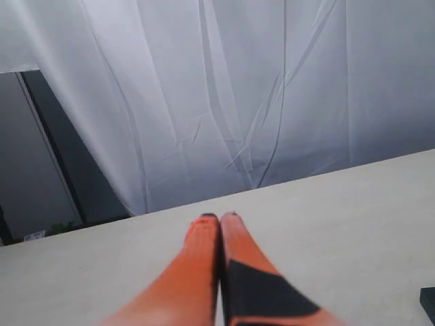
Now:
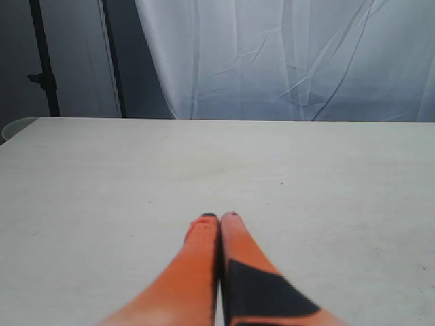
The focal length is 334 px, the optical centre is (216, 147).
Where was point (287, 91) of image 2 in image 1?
[231, 161]
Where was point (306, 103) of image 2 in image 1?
[251, 168]
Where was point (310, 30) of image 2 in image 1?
[237, 107]
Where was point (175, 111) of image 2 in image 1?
[130, 207]
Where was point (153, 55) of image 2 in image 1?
[96, 159]
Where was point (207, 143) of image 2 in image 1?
[166, 241]
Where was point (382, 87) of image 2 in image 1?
[312, 141]
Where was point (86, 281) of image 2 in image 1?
out of view
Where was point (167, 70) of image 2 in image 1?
[113, 169]
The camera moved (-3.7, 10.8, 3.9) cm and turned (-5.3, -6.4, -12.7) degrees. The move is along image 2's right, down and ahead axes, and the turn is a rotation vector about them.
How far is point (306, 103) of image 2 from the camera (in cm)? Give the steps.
Match in image 1: (251, 168)
Lens distortion: small
Without the rotation = (251, 168) rotated by (5.3, 6.4, 12.7) degrees = (287, 149)
Shift in y = 149 - 103 = 46 px
Pixels from centre = 149 - 147 = 2 px
Depth = (focal length · move down - pixels from centre · move ahead) / shift = (334 · 10.8 - 2 · 3.9) / 46 = (3607.2 - 7.8) / 46 = 3599.4 / 46 = 78.2 cm
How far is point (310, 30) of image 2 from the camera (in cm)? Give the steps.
Match in image 1: (237, 107)
Lens distortion: small
Without the rotation = (237, 107) rotated by (5.3, 6.4, 12.7) degrees = (287, 85)
Shift in y = 85 - 30 = 55 px
Pixels from centre = 85 - 147 = -62 px
Depth = (focal length · move down - pixels from centre · move ahead) / shift = (334 · 10.8 - (-62) · 3.9) / 55 = (3607.2 - (-241.8)) / 55 = 3849 / 55 = 70.0 cm
